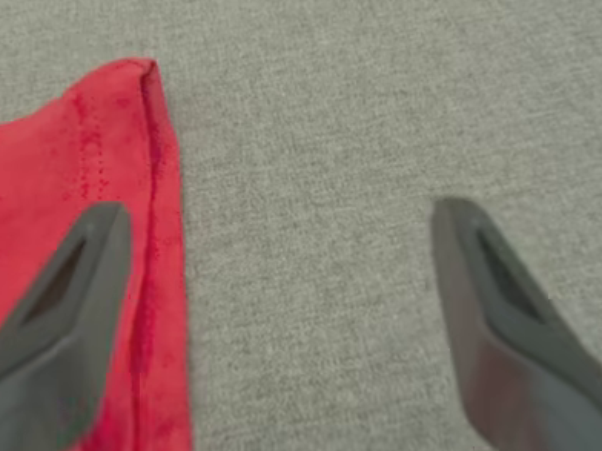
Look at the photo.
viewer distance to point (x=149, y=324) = 0.158 meters
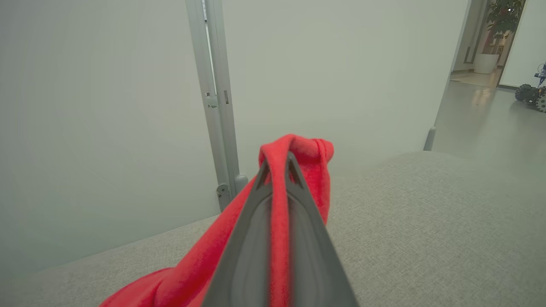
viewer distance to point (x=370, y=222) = 0.288 meters
